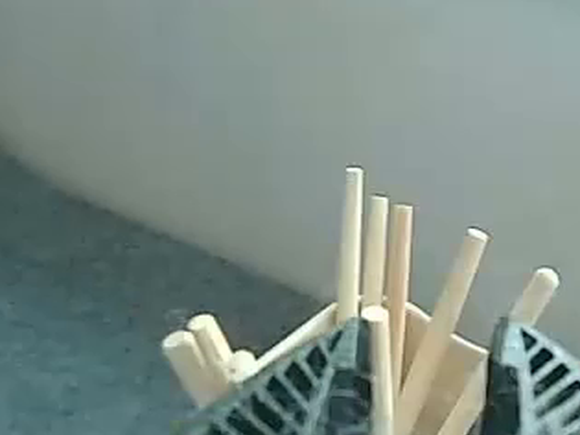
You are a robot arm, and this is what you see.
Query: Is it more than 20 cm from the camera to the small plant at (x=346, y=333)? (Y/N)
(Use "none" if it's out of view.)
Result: none
Query: Judging by depth only, is the point at (x=487, y=174) nearer to the viewer than the point at (x=317, y=393)? (Y/N)
Result: N.
